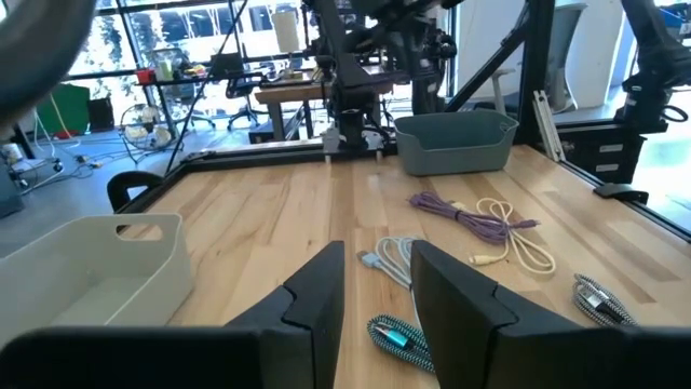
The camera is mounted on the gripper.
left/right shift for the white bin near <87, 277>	31 cm left.
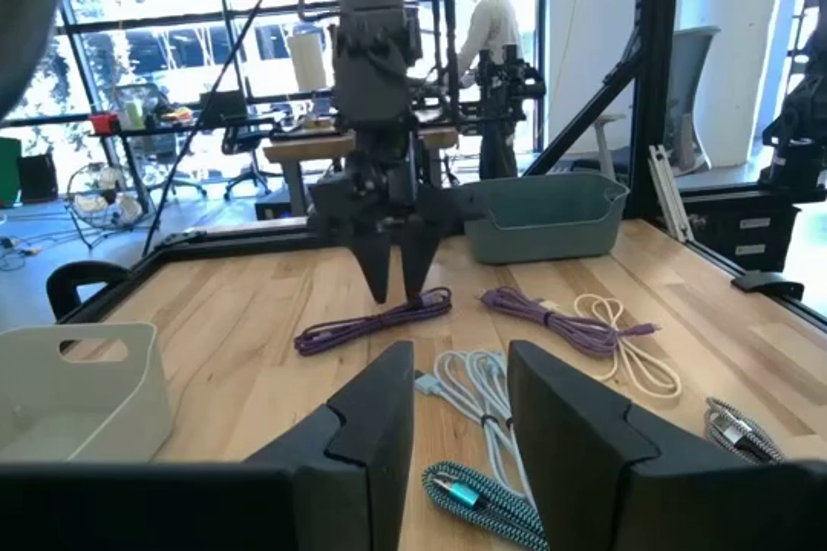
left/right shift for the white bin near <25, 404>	32 cm left.
